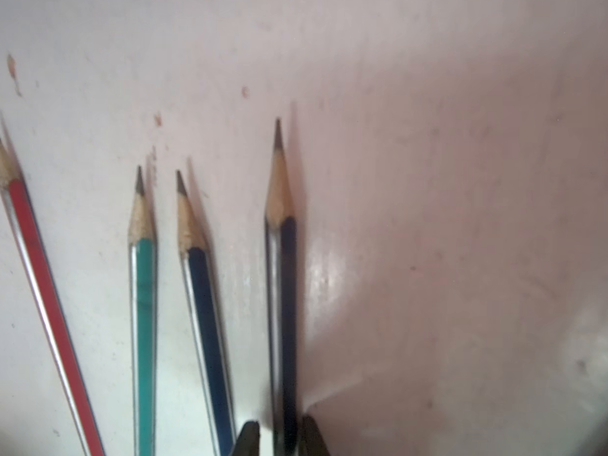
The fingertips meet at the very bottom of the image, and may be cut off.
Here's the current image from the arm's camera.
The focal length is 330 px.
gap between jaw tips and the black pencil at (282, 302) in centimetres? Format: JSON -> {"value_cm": 4.1}
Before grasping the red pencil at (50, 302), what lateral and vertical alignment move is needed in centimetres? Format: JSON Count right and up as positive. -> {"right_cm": -9.3, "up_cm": 1.1}
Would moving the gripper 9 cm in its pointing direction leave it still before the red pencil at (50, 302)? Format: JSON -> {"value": false}
